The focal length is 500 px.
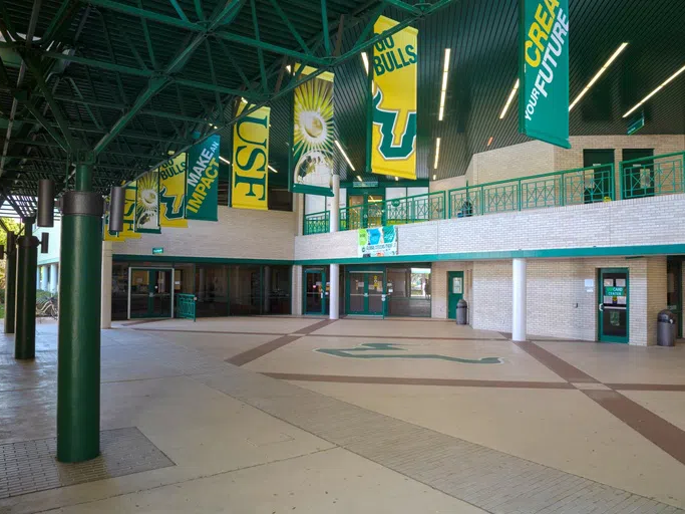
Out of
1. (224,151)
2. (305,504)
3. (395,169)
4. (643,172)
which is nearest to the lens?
(305,504)

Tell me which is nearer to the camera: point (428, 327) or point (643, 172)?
point (643, 172)

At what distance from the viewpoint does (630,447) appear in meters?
5.81

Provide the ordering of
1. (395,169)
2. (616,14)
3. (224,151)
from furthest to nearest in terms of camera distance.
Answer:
(224,151)
(616,14)
(395,169)

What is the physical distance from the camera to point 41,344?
45.6 ft

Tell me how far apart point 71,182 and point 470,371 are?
36.8ft

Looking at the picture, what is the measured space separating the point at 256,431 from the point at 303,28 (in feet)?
17.8

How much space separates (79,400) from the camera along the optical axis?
5.27m

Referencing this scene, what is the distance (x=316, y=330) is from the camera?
18.2 m

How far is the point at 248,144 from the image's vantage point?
10405mm

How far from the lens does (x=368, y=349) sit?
13.5m

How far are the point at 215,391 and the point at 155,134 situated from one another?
228 inches

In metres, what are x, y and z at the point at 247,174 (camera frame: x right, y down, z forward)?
(-2.00, -1.74, 10.47)

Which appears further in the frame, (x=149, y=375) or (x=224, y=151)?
(x=224, y=151)

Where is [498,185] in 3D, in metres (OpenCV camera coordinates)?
(5.83, -2.67, 18.55)

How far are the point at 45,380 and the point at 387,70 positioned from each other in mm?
8204

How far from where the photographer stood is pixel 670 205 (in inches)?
470

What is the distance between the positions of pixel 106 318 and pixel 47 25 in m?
13.1

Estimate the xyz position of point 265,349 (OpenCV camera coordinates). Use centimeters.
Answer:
(-207, 249, 1337)

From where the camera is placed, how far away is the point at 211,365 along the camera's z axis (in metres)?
10.8

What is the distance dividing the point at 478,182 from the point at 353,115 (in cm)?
632

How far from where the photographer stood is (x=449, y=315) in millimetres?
23688

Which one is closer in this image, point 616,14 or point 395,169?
point 395,169
